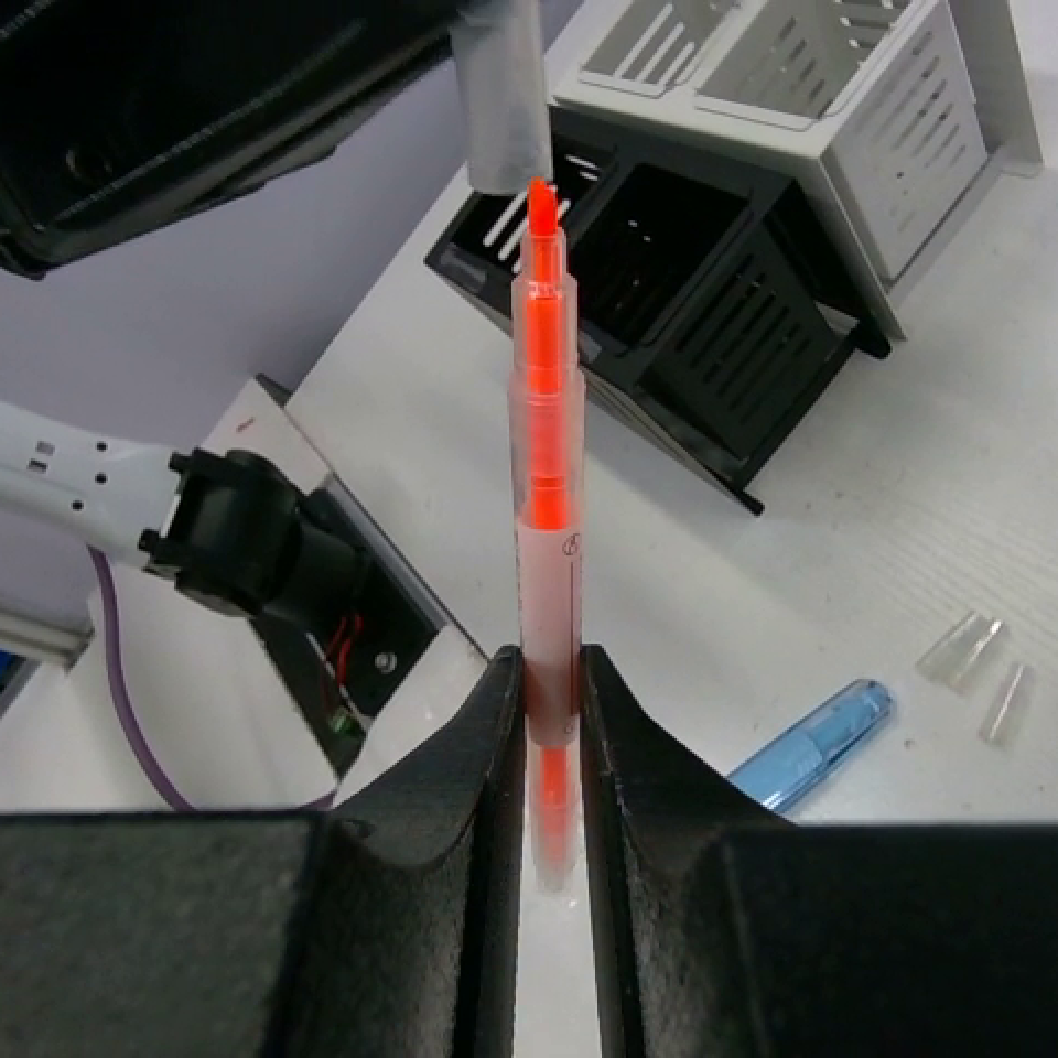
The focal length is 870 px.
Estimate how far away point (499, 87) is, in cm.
9.9
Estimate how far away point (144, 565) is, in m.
0.481
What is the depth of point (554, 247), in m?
0.104
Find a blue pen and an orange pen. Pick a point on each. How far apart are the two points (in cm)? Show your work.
Blue pen: pixel (801, 759), depth ≈ 36.9 cm
Orange pen: pixel (547, 384), depth ≈ 11.2 cm
Offset in the image plane ≈ 15.3 cm
Depth offset = 36.9 − 11.2 = 25.7 cm
Straight-line distance = √(offset in the image plane² + depth offset²) = √(15.3² + 25.7²) = 29.9 cm
